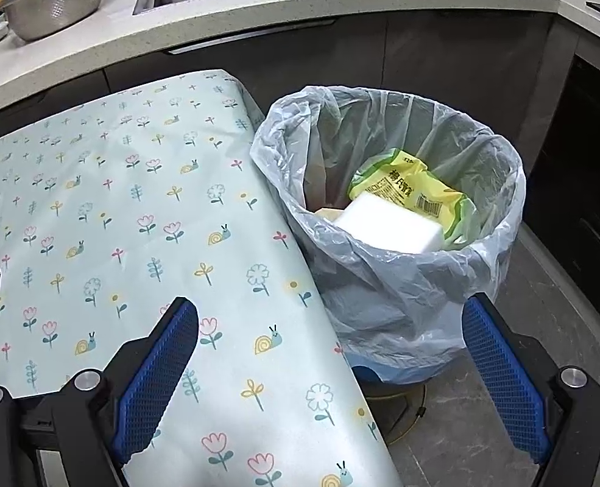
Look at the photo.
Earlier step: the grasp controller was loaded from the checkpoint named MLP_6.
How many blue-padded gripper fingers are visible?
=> Two
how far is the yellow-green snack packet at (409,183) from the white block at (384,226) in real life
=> 3.8 inches.
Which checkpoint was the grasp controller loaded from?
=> MLP_6
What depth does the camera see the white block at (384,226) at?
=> 13.8 inches.
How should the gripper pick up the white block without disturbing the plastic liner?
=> Grip the block gently by its sides and lift it straight up, keeping the fingers clear of the liner.
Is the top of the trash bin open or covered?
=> Open
